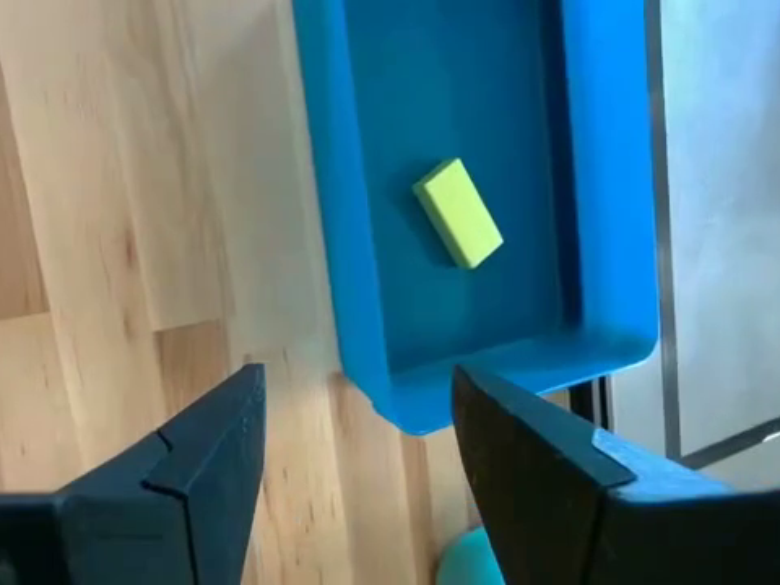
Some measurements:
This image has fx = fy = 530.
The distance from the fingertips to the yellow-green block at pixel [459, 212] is 22.4 centimeters.
